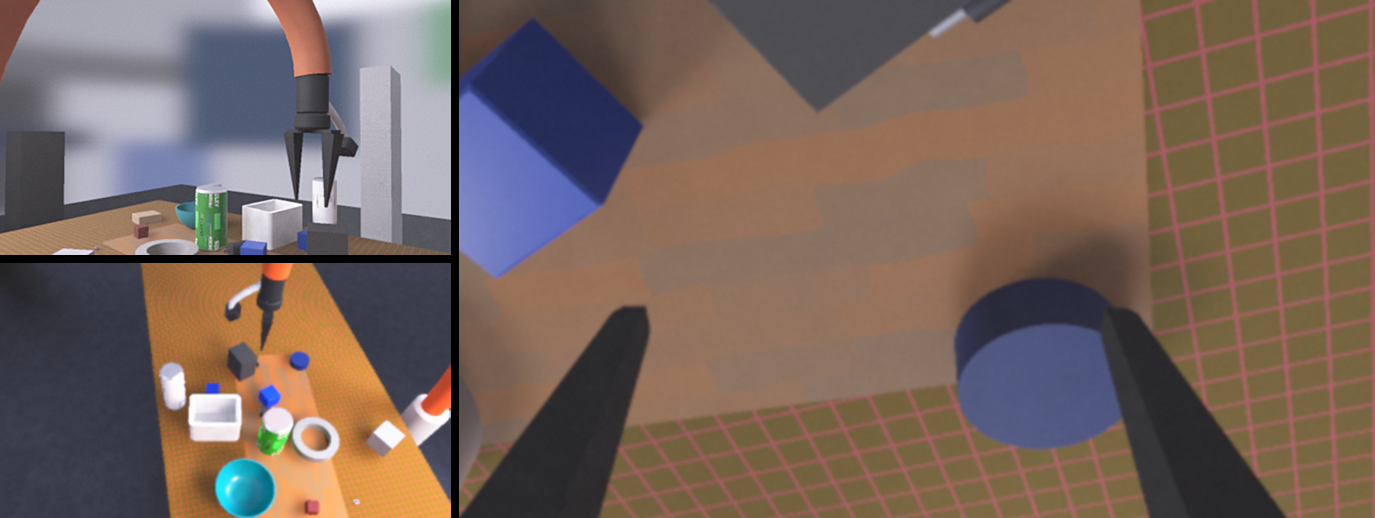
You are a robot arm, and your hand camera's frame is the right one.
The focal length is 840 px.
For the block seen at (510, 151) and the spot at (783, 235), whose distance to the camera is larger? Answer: The spot at (783, 235) sits farther back.
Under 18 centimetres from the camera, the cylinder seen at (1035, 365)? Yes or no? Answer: No.
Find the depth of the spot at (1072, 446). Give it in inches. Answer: It's roughly 12.4 inches from the lens.
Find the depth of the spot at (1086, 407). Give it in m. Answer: Approximately 0.269 metres.
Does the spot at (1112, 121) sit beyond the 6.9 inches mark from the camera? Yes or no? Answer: Yes.
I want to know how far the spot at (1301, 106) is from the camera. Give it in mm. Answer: About 228 millimetres.
